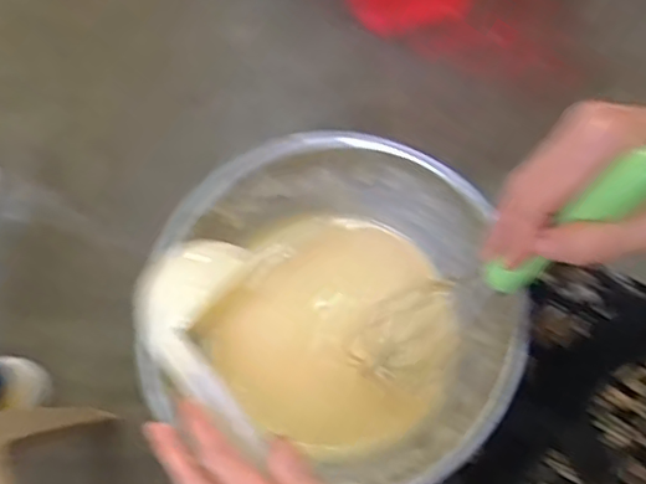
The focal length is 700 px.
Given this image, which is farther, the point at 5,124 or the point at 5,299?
the point at 5,124

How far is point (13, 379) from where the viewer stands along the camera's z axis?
38.39 inches

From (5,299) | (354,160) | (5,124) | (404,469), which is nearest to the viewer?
(404,469)

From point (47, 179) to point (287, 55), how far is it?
44.7 centimetres

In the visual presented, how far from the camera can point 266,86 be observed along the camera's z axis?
1187 mm

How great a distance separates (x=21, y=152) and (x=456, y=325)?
0.92m

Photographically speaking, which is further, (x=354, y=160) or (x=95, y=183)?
(x=95, y=183)

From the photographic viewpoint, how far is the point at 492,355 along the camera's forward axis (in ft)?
1.54

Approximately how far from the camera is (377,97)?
1.20 metres

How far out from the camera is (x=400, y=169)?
19.76 inches

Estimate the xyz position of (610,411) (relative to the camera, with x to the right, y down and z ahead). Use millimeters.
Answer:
(180, 106, 427)

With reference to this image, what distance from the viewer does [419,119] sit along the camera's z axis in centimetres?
116.9

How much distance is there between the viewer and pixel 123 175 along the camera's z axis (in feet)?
3.86

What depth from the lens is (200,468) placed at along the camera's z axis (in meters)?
0.42

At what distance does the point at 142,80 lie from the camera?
119.8cm

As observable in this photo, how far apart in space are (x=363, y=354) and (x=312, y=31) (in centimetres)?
80.9

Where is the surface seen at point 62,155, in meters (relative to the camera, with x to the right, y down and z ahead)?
(-0.431, -0.142, 1.179)

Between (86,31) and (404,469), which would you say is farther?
(86,31)

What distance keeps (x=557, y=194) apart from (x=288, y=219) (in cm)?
26.5

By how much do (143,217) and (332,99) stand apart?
1.215ft

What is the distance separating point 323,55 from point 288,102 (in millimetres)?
98

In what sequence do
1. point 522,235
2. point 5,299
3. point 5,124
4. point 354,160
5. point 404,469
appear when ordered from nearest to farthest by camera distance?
point 522,235, point 404,469, point 354,160, point 5,299, point 5,124

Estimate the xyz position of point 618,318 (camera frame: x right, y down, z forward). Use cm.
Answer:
(22.0, 5.7, 51.3)
